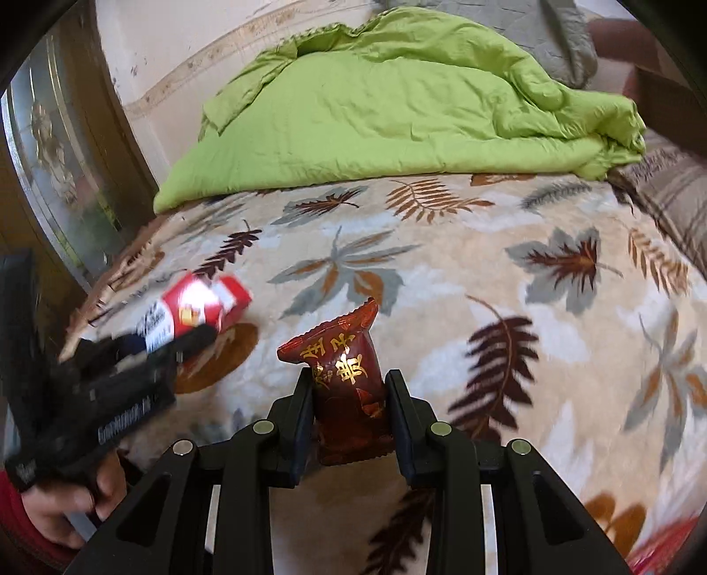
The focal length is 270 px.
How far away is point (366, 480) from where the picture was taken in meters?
0.14

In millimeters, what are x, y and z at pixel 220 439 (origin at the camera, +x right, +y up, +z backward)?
(-100, -104, -177)

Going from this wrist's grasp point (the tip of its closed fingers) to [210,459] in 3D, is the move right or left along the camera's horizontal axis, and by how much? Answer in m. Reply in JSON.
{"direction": "left", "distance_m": 0.044}

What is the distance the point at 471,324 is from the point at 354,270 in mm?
137

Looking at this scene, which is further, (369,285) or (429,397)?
(369,285)

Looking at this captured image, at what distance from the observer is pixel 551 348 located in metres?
0.17

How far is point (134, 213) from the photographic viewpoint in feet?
2.85

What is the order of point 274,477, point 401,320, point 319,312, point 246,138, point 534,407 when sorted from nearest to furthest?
1. point 274,477
2. point 534,407
3. point 401,320
4. point 319,312
5. point 246,138

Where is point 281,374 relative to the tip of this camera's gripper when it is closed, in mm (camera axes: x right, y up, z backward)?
(-56, -19, -81)

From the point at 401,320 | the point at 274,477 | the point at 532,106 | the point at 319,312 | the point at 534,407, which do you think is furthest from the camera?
the point at 532,106

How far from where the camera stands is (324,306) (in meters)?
0.26

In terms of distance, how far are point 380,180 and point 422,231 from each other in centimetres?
19.5

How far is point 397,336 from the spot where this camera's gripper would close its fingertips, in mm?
94

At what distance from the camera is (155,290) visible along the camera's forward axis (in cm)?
36.8

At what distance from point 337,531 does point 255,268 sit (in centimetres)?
30.5

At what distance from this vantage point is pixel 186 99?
71.1 centimetres

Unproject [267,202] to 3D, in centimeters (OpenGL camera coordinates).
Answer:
(-16.4, 20.7, -50.2)

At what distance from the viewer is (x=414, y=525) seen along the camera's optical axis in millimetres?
114

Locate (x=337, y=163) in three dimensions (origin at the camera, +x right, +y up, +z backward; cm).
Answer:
(-2.1, 26.6, -46.0)

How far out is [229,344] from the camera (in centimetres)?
24.8

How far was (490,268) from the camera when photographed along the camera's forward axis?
243 millimetres

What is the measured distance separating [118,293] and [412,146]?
2.173 ft

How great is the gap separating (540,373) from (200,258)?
44.9cm

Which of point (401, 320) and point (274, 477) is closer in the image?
point (274, 477)

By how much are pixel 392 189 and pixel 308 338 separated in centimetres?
37.4

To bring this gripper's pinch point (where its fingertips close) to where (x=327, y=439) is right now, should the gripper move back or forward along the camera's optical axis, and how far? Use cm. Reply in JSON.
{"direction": "back", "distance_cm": 2.5}

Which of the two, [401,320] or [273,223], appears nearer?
[401,320]
